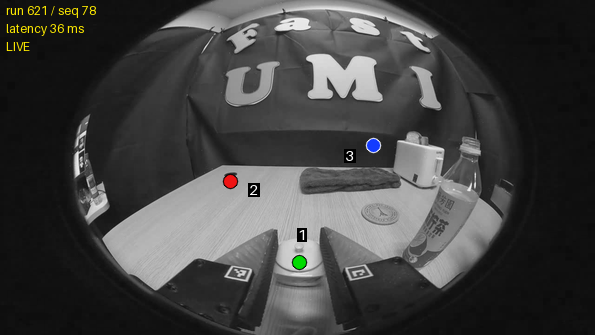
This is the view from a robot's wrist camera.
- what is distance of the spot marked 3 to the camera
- 573 millimeters.
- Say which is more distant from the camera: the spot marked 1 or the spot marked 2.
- The spot marked 2.
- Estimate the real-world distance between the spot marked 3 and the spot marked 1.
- 607 millimeters.
